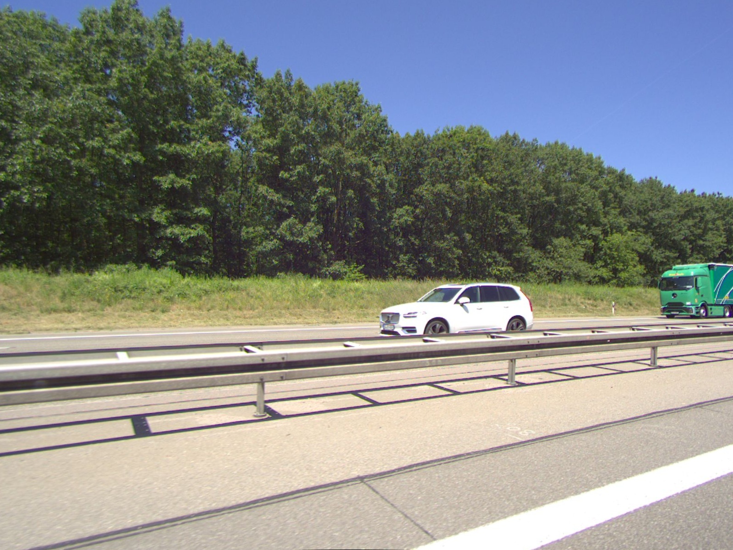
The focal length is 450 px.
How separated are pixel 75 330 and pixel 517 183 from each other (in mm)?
51006

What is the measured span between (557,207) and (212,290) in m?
47.9

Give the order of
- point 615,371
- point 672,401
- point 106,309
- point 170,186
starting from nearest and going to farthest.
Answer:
point 672,401 < point 615,371 < point 106,309 < point 170,186

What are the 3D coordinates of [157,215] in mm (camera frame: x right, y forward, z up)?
(-14831, 31686, 4035)

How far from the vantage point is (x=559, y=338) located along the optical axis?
7111mm

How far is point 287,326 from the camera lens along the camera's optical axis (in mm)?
19635

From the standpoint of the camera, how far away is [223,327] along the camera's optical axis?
19252 mm

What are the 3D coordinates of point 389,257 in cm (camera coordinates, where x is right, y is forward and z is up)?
(283, 5559, 207)

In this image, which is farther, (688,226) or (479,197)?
(688,226)

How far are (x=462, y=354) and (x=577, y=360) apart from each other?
4313 millimetres

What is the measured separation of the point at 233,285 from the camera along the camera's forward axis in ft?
89.0

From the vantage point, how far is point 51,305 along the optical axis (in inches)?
813

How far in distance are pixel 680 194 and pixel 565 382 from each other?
8469cm

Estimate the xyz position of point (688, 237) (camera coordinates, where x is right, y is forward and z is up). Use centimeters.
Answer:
(5251, 7501, 590)

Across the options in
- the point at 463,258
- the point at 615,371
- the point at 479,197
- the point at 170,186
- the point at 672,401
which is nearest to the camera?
the point at 672,401

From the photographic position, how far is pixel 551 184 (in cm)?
5893

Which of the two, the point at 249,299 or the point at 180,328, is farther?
the point at 249,299

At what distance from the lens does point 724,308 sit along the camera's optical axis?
3641cm

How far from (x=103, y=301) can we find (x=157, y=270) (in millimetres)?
5154

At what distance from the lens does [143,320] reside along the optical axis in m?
21.1

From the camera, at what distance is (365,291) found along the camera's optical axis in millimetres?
30865

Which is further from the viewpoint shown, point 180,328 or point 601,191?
point 601,191

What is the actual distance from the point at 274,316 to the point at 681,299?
1234 inches
